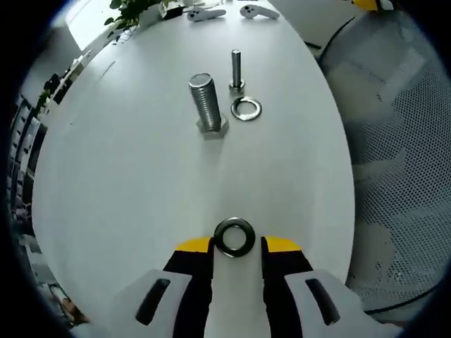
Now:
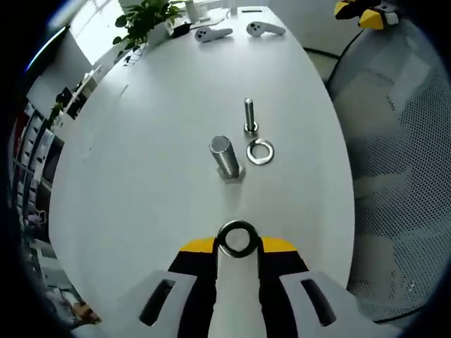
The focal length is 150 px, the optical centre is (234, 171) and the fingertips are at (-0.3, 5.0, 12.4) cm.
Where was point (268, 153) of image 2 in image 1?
[255, 110]
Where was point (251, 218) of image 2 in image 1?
[234, 184]
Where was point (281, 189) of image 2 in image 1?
[270, 148]
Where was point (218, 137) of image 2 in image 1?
[199, 75]
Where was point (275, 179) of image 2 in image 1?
[261, 137]
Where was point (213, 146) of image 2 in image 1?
[193, 81]
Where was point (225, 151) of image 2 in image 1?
[206, 86]
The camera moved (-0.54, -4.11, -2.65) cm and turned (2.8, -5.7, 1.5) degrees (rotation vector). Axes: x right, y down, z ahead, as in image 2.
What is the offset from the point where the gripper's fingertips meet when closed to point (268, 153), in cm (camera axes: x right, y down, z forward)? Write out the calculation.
Match in image 1: (255, 110)
Lens distortion: too large to triangulate
Estimated depth ≈ 19.0 cm
Right of the camera ≈ 4.4 cm
Down from the camera ≈ -2.4 cm
Offset = (right, down, depth) - fingertips = (4.4, -2.4, 19.0) - (-0.3, 5.0, 12.4) = (4.7, -7.4, 6.6) cm
Between the fingers? no
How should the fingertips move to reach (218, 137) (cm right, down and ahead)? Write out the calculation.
Match in image 1: (199, 75)
Lens distortion: too large to triangulate
Estimated depth ≈ 13.1 cm
Right of the camera = (x - centre x) × depth / focal length = (218 - 234) × 13.1 / 150 = -1.4 cm
Down from the camera = (y - centre y) × depth / focal length = (137 - 171) × 13.1 / 150 = -3.0 cm
Offset = (right, down, depth) - fingertips = (-1.4, -3.0, 13.1) - (-0.3, 5.0, 12.4) = (-1.1, -8.0, 0.7) cm
Between the fingers? no
